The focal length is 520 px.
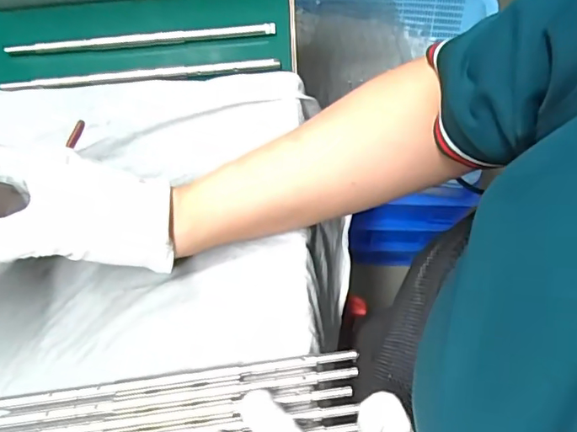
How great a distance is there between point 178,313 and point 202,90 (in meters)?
0.167

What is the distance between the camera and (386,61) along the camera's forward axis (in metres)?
0.739

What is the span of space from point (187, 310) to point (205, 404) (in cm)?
5.7

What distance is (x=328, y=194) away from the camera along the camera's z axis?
32.1 cm

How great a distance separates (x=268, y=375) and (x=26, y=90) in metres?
0.276

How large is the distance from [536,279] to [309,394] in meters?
0.160

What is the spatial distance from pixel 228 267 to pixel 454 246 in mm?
172

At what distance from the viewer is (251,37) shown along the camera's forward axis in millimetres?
417

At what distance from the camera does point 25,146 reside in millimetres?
382

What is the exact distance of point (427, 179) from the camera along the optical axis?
332 mm

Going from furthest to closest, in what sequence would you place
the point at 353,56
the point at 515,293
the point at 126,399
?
the point at 353,56, the point at 126,399, the point at 515,293

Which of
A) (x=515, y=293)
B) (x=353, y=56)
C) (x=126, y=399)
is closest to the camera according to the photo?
(x=515, y=293)

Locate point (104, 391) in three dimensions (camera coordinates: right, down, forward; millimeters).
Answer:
(-107, 103, 308)

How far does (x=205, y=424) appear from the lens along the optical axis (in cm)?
29.8

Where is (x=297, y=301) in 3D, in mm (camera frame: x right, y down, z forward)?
(6, 55, 333)

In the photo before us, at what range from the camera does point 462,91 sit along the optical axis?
28.4 cm

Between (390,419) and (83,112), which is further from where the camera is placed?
(83,112)

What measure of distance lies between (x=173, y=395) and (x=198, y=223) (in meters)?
0.102

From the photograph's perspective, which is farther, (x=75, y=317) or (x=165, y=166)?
(x=165, y=166)

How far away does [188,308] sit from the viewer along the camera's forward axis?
32.5 centimetres

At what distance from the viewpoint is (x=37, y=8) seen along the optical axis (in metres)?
0.424

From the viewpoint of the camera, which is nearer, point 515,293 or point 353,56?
point 515,293

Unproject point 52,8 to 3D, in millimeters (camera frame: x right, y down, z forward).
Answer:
(-191, -168, 428)
